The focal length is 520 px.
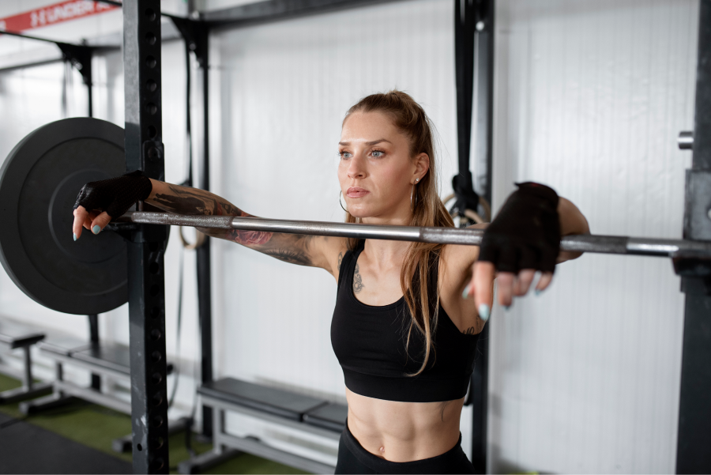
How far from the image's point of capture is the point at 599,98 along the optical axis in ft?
6.95

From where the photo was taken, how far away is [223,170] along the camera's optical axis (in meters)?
3.22

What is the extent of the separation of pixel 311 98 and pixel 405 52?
59cm

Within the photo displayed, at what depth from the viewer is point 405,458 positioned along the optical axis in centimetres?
129

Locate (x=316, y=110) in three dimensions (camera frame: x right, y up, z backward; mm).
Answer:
(-211, 688, -2836)

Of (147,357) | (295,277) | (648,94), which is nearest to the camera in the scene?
(147,357)

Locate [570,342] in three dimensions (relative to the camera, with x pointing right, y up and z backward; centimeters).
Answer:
(92, -45, -225)

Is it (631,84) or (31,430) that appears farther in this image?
(31,430)

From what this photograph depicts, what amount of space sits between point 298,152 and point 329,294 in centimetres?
80

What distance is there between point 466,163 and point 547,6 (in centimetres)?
77

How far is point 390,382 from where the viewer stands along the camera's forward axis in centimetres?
127

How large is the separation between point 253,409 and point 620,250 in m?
2.39

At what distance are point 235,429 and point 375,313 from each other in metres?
2.39

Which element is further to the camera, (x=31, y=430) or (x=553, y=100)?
(x=31, y=430)

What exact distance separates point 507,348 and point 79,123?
1.92 meters

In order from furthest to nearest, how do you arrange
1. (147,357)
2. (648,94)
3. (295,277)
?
(295,277)
(648,94)
(147,357)

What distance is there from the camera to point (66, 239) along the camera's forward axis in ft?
4.63

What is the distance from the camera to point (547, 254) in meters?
0.69

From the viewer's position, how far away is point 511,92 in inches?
90.1

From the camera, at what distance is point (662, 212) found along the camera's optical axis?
80.0 inches

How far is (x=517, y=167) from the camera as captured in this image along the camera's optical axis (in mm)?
2311

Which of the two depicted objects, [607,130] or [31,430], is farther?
[31,430]

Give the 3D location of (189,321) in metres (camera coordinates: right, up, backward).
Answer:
(-1.09, -0.55, -3.46)
